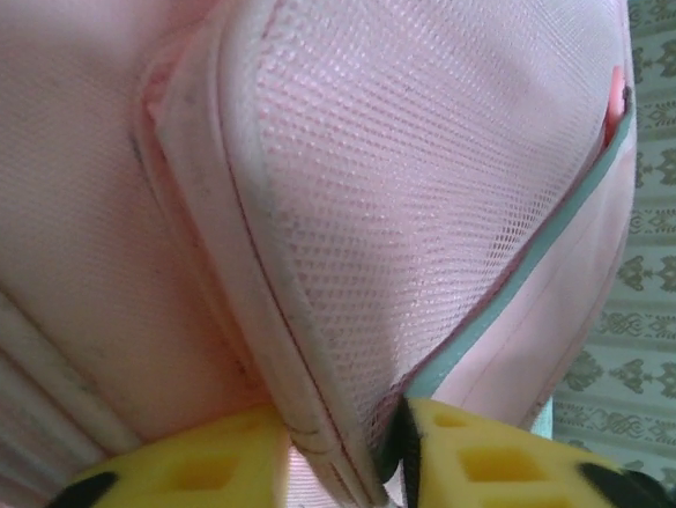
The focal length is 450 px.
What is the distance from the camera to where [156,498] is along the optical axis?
0.058 metres

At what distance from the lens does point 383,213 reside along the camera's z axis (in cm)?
7.8

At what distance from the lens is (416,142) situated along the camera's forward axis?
0.280 ft

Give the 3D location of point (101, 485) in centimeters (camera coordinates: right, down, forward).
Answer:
(-3.2, 3.1, 6.0)

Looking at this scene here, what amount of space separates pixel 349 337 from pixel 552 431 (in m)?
0.719

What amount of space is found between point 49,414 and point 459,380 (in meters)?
0.085

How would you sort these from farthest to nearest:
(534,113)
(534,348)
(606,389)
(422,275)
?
1. (606,389)
2. (534,348)
3. (534,113)
4. (422,275)

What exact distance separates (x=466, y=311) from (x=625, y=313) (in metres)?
0.629

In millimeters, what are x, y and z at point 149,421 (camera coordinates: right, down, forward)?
(-31, 27, 73)

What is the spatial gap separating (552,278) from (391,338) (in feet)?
0.271

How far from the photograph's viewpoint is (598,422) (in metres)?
0.633

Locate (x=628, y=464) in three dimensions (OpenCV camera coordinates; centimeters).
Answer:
(39.8, 28.8, 61.0)

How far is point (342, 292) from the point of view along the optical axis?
7.2 cm

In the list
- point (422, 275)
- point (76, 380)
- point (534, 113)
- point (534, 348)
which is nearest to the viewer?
point (76, 380)

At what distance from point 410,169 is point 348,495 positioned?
6.3cm

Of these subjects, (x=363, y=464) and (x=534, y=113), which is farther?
(x=534, y=113)

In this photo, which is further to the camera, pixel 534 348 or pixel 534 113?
pixel 534 348

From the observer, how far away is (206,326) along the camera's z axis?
7.4cm

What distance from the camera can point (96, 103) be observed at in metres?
0.061

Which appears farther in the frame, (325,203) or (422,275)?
(422,275)

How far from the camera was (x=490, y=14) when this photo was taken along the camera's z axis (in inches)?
3.96

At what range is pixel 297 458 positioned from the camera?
0.090 m

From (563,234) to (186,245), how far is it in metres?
0.120
